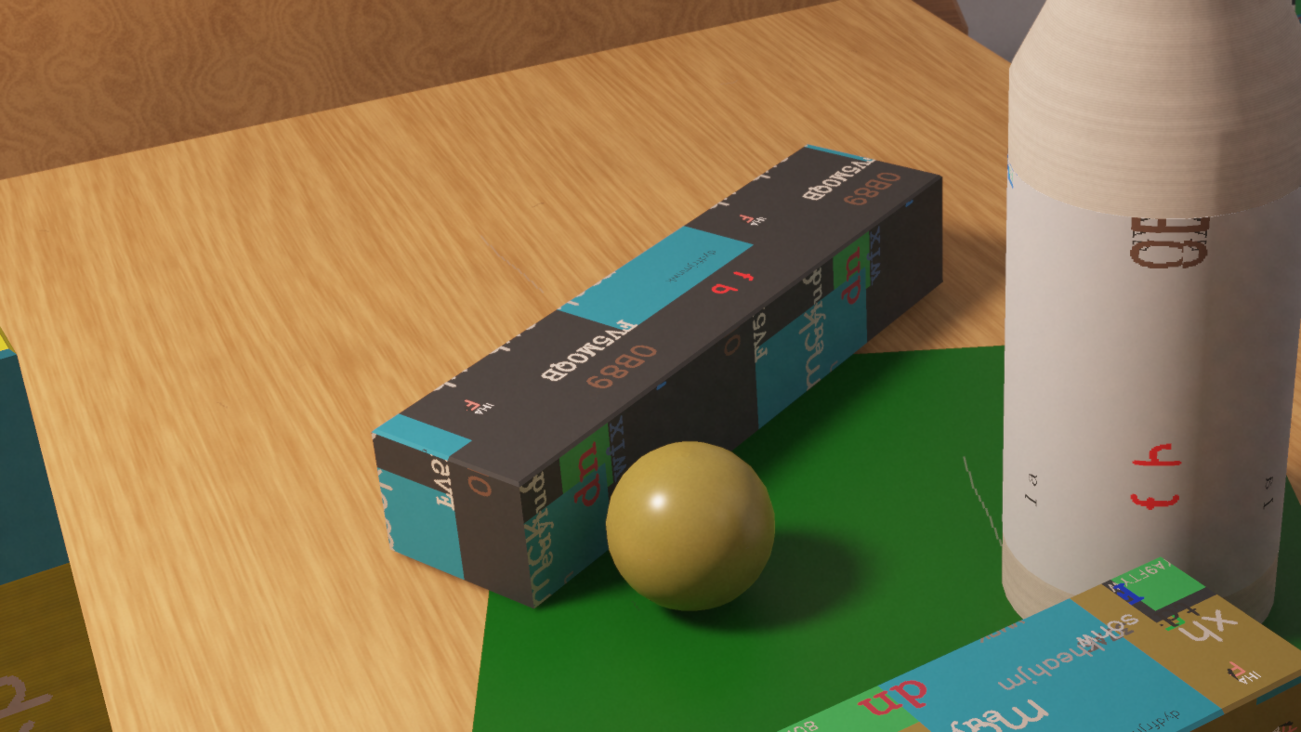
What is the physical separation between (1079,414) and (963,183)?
0.259m

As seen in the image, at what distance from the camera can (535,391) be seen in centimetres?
52.6

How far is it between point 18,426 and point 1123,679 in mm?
225

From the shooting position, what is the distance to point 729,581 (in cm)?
48.5

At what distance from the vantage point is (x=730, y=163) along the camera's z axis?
72.6 cm

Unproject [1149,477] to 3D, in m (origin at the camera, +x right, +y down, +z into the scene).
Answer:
(0.106, 0.024, 0.450)

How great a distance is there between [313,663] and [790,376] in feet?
0.514

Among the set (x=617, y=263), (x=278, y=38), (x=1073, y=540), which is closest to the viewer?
(x=1073, y=540)

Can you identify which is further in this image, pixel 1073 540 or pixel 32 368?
pixel 32 368

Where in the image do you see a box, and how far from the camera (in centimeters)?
(655, 367), 53.2 centimeters

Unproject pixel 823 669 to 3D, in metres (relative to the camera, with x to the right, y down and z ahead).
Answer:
(0.039, 0.069, 0.481)

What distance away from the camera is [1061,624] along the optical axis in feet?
1.414

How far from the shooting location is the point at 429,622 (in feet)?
1.670

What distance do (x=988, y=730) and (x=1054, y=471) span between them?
0.078 metres

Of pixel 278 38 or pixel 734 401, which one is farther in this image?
pixel 278 38

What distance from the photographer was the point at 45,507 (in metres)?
0.297

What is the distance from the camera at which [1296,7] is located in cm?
233.7

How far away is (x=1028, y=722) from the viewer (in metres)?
0.405
